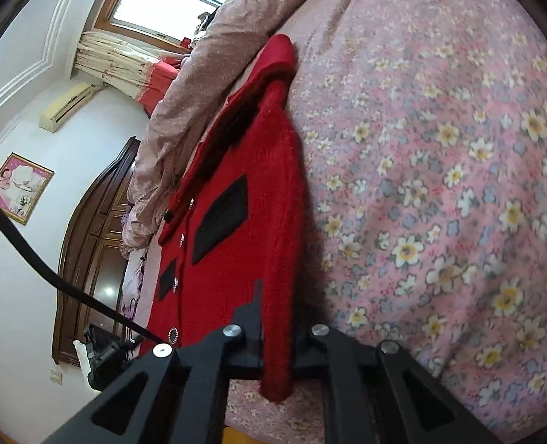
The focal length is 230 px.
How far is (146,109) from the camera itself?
2135 millimetres

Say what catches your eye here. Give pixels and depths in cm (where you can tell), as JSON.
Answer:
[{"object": "window", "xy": [163, 8]}, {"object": "black cable", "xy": [61, 282]}, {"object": "pink duvet", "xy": [193, 100], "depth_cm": 50.8}, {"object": "floral bedsheet", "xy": [444, 198], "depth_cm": 5.8}, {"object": "red cardigan", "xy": [240, 235], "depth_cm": 15.6}]

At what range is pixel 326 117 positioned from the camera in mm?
127

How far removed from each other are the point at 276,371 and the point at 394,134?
10.5cm

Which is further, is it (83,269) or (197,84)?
(83,269)

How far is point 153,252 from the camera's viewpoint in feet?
2.516

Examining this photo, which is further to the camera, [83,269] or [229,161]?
[83,269]

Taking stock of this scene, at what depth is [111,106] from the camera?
6.164 feet

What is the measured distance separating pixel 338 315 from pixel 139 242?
117.2 cm

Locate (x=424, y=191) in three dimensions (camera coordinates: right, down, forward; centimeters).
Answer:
(5.3, -1.1, 6.6)

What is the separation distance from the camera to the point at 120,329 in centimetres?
101.8

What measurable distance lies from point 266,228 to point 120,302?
4.727ft

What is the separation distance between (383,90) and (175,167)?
2.241ft

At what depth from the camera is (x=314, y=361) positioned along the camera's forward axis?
0.214ft

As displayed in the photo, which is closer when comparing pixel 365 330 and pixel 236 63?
pixel 365 330

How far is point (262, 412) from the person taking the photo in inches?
3.76

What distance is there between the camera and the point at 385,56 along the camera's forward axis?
0.307 feet

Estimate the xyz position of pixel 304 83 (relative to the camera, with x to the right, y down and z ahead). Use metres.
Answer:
(0.027, -0.120, 0.166)
